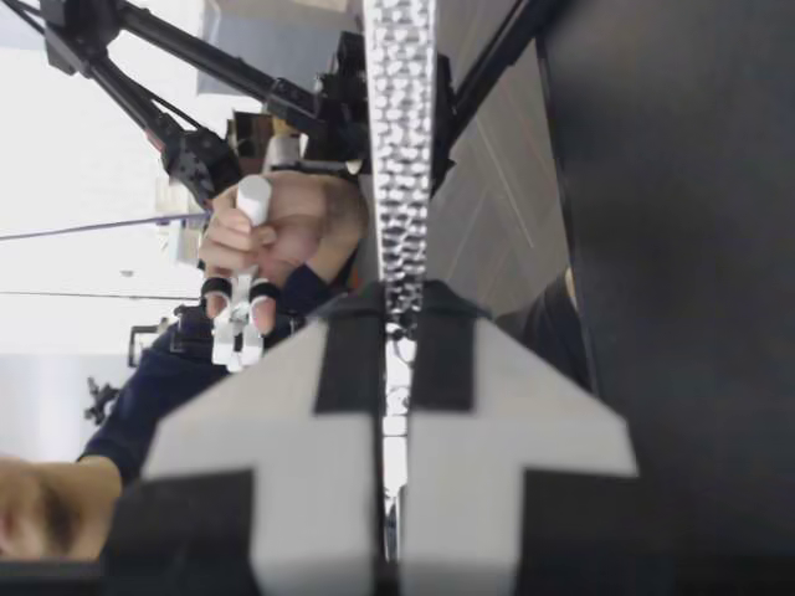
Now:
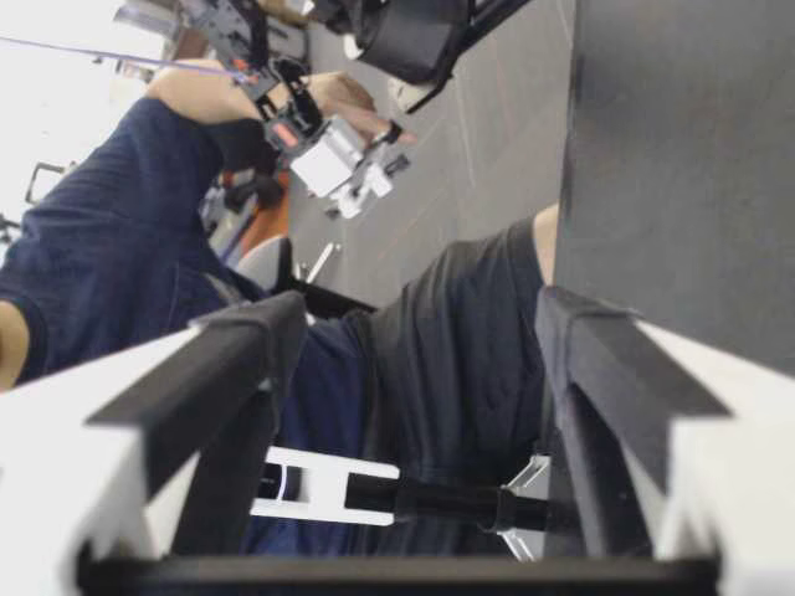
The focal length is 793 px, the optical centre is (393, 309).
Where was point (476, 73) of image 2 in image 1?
[507, 138]
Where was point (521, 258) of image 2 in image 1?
[556, 317]
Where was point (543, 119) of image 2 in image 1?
hidden
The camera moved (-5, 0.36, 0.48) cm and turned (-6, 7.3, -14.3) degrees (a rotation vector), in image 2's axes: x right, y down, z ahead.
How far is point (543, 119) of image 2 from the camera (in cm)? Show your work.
Same point in image 1: hidden, so can't triangulate
Estimated depth ≈ 182.0 cm
